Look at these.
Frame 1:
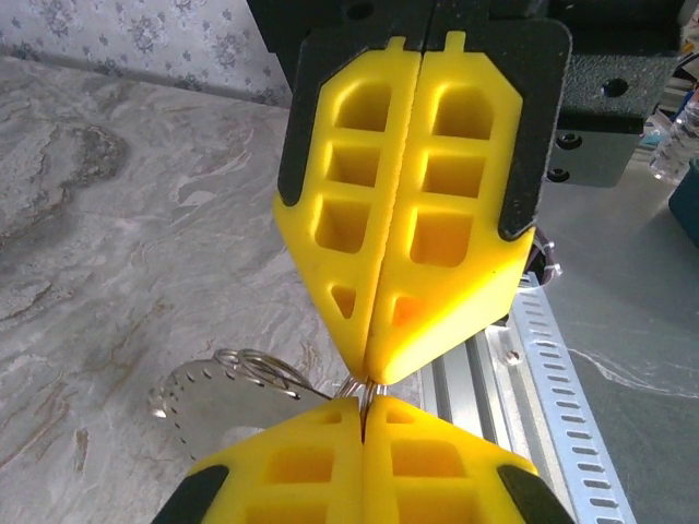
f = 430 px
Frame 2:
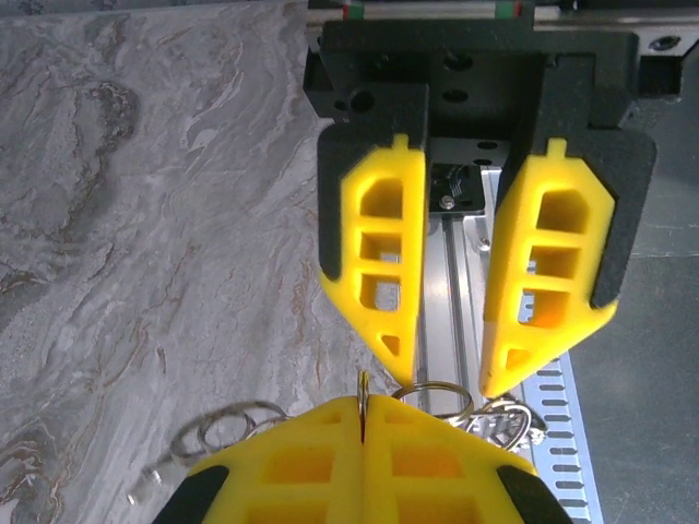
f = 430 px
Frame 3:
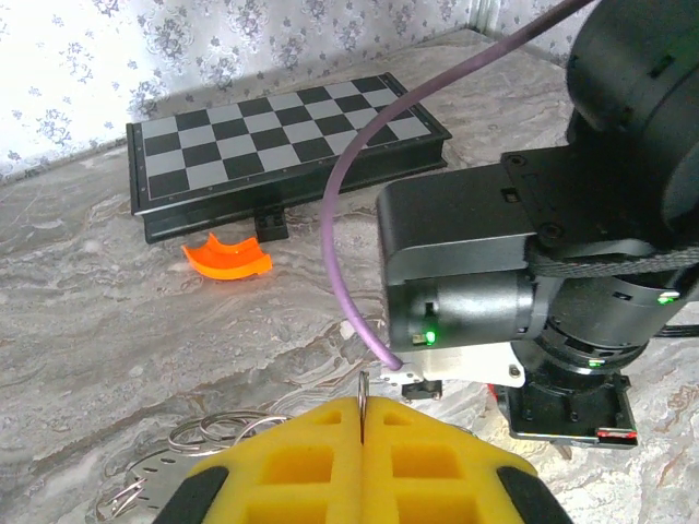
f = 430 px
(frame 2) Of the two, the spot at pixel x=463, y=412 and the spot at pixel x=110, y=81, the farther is the spot at pixel x=110, y=81.
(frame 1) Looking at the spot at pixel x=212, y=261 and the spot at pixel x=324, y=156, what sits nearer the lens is the spot at pixel x=324, y=156.
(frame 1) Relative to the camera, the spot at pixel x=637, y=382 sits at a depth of 13in.
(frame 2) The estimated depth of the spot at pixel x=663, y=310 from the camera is 13in.
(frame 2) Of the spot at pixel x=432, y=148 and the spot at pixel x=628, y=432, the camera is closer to the spot at pixel x=432, y=148.
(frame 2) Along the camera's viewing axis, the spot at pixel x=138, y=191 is 17in out.
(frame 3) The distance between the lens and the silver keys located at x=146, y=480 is 12in.
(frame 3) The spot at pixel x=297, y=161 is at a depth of 18in.
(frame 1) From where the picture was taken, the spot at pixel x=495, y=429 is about 11in away.
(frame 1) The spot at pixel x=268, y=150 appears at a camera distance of 19in.
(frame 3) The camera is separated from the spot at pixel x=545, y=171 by 6in.
